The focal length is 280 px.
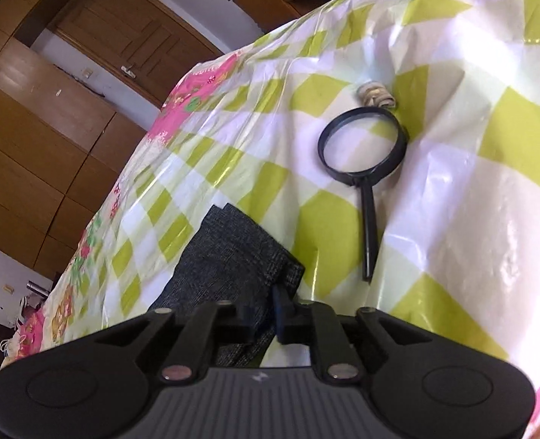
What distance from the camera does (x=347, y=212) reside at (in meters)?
0.173

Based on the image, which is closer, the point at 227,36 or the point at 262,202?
the point at 262,202

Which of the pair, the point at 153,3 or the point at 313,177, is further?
the point at 153,3

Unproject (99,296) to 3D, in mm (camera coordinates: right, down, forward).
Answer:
(-341, 153, 477)

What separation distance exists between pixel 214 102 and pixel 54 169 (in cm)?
205.0

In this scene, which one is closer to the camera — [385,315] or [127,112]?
[385,315]

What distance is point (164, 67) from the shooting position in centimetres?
240.5

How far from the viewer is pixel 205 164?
390 mm

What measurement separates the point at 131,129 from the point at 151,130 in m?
1.270

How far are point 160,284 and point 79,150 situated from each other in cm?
217.6

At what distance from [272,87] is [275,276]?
0.884 ft

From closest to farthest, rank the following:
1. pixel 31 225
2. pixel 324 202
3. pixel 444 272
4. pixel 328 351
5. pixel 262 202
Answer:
pixel 328 351
pixel 444 272
pixel 324 202
pixel 262 202
pixel 31 225

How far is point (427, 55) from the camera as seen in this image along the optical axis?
0.141 m

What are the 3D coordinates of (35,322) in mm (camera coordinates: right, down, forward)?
(-1242, 546, 1039)

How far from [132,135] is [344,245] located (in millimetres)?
2342

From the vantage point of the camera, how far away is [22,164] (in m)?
1.607

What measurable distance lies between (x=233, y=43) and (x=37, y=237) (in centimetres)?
263.9

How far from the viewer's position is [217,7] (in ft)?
6.385

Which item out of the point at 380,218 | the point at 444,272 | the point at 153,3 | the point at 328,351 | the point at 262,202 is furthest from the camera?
the point at 153,3

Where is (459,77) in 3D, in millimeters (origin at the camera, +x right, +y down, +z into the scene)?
(103, -76, 112)

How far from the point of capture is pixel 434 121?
0.417 feet

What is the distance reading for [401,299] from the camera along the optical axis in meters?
0.113

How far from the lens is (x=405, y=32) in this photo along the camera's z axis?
16.9 centimetres
